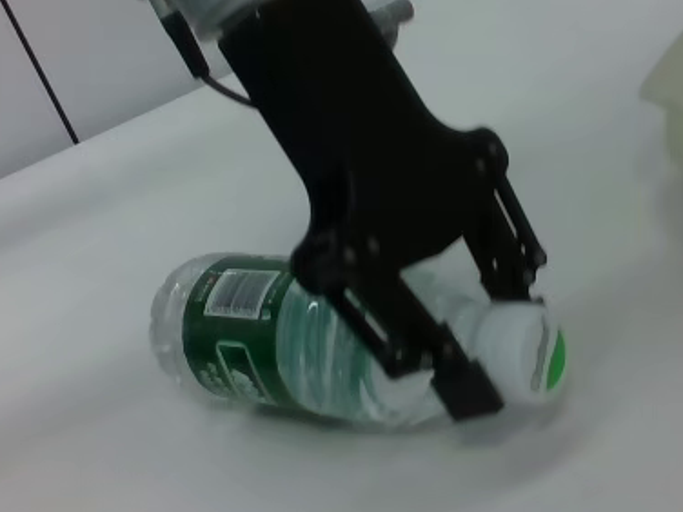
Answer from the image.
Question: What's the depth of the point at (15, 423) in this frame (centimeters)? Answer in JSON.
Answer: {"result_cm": 51.7}

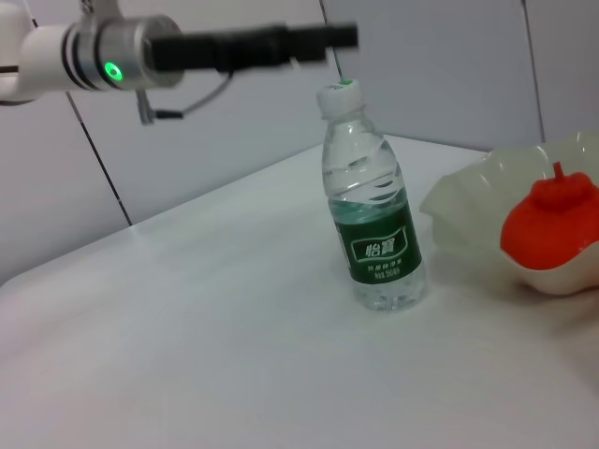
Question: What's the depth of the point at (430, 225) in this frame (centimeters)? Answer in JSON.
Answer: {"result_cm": 56.3}

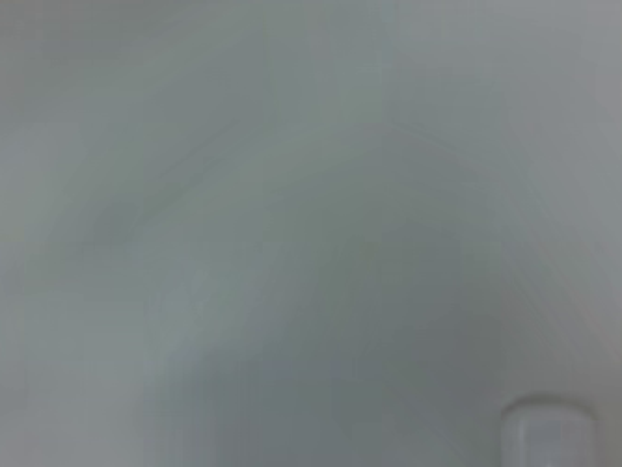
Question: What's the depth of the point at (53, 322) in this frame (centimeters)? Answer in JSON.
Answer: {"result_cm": 19.0}

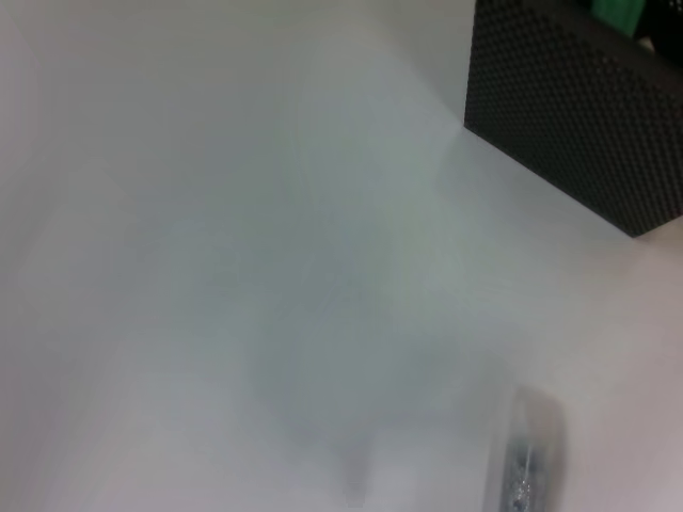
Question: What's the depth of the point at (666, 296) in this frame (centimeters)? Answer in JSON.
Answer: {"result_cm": 21.8}

